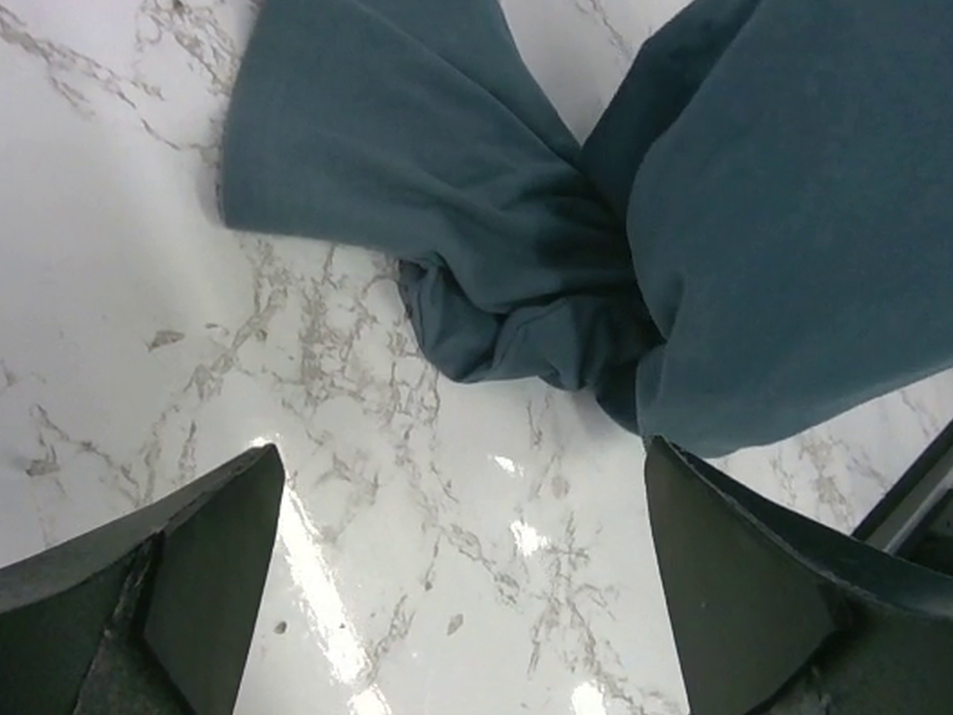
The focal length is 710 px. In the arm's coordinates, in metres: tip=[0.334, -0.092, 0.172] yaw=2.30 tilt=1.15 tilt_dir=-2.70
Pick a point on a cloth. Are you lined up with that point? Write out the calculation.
Cloth: at (784, 233)
Going straight down, the gripper lands at: (243, 478)
Error right in the picture ≈ 0.155 m
Error up in the picture ≈ 0.089 m
Picture right, in the arm's axes = (cos(yaw), sin(yaw)) = (cos(2.30), sin(2.30)) = (-0.666, 0.746)
Picture up, in the arm's axes = (-sin(yaw), cos(yaw)) = (-0.746, -0.666)
Move = error right * picture right + error up * picture up = 0.155 * (-0.666, 0.746) + 0.089 * (-0.746, -0.666) = (-0.170, 0.056) m
Goal = tip + move = (0.334, -0.092) + (-0.170, 0.056) = (0.164, -0.036) m
Distance to move = sqrt((-0.170)^2 + 0.056^2) = 0.179 m
Lined up (within 0.02 m)? 0.179 >= 0.02, so no
